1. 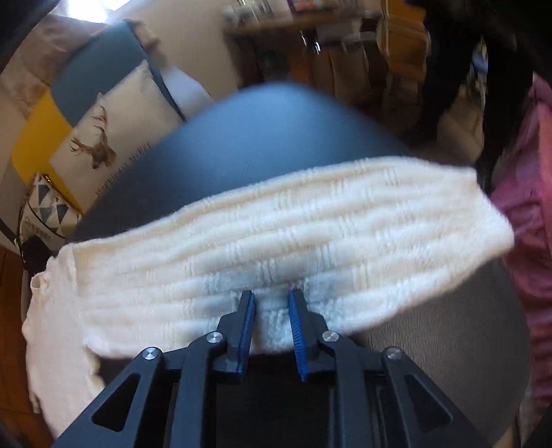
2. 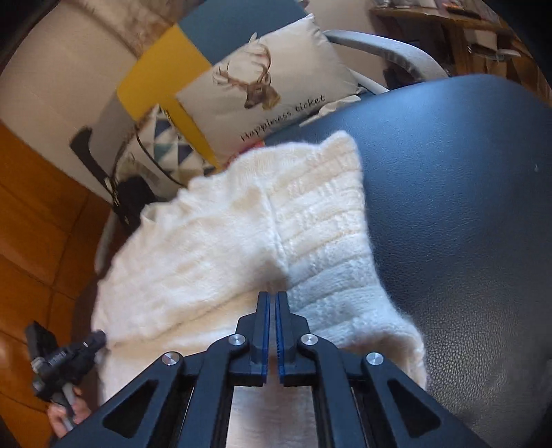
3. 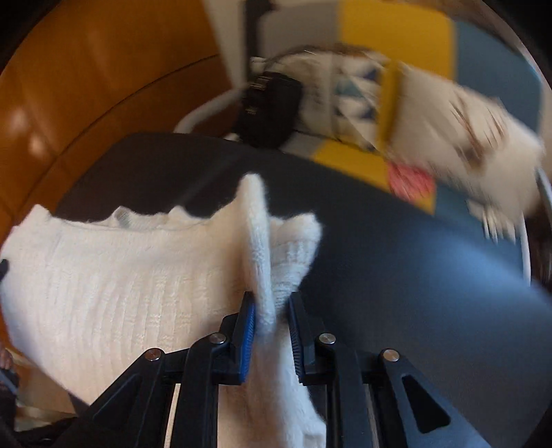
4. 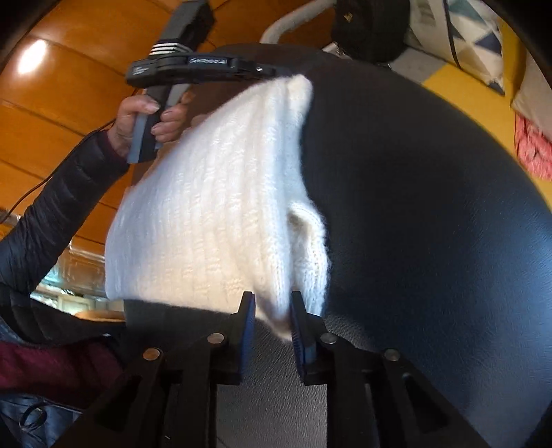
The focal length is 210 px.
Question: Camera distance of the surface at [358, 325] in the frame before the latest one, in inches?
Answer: 6.7 inches

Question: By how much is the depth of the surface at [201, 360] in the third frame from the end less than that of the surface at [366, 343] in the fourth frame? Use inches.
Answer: 1.8 inches

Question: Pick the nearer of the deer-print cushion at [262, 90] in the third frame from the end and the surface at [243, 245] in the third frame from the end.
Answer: The surface at [243, 245] in the third frame from the end

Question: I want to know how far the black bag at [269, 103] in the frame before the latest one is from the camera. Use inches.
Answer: 20.4 inches

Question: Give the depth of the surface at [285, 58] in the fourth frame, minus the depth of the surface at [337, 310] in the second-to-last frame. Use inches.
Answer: 1.9 inches

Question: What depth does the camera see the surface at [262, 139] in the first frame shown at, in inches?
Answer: 10.4 inches

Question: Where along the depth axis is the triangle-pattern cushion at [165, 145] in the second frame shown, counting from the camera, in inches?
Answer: 22.2 inches

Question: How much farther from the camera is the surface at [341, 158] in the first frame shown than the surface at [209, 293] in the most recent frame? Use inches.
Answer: 2.2 inches

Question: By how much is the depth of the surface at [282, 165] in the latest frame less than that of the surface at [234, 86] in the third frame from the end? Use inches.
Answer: 11.7 inches

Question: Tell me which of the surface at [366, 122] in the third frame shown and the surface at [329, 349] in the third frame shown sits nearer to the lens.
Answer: The surface at [329, 349] in the third frame shown

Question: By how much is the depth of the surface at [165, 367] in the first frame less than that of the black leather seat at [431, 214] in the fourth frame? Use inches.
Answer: 1.6 inches

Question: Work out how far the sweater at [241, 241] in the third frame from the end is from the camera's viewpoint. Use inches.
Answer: 5.5 inches

